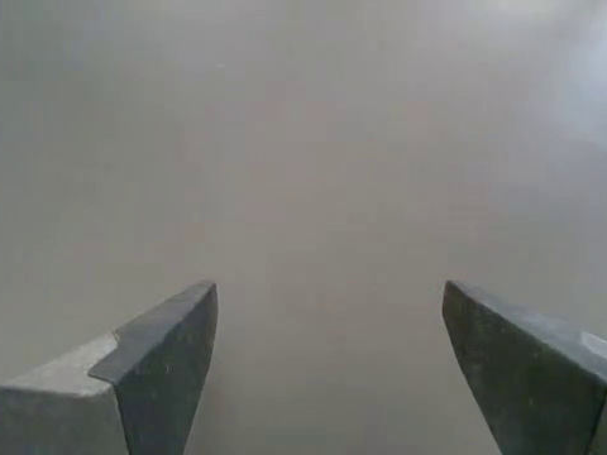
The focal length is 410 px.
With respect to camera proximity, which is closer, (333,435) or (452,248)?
(333,435)

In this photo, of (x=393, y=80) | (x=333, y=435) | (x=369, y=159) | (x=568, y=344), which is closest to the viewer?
(x=568, y=344)

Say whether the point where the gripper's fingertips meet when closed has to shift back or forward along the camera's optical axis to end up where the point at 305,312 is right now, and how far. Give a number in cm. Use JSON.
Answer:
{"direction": "forward", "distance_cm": 3.2}

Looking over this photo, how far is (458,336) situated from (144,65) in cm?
17.4

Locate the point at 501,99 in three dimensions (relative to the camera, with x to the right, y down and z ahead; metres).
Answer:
(0.103, -0.067, 0.217)

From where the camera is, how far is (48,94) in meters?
0.169

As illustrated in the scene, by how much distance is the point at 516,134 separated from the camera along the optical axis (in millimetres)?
205

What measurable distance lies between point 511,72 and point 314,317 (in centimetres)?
18.4

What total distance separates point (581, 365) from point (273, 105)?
0.514 feet

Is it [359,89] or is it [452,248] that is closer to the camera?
[452,248]

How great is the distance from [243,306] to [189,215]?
1.61 inches

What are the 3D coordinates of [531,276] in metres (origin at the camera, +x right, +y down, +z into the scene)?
(0.091, 0.019, 0.165)

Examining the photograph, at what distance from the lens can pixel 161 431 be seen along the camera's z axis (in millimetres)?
73

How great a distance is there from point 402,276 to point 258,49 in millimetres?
132

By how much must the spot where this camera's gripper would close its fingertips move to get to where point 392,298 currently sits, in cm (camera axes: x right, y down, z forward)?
(2.6, 0.6, 4.0)

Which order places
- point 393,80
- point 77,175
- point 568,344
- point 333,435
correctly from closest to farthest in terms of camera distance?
point 568,344, point 333,435, point 77,175, point 393,80

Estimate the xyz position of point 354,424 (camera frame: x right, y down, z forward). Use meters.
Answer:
(0.016, 0.061, 0.127)

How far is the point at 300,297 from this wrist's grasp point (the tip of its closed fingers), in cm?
3.5

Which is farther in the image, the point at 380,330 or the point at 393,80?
the point at 393,80

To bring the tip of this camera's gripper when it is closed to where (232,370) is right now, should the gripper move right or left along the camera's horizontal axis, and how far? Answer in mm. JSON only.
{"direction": "left", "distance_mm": 29}

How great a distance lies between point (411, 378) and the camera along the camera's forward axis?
137 mm

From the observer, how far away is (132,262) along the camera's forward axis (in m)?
0.139

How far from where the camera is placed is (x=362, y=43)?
0.221 meters

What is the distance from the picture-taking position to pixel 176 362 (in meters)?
0.079

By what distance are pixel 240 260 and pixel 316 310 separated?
1.27 inches

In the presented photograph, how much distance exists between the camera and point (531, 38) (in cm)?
25.0

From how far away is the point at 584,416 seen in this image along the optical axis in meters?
0.061
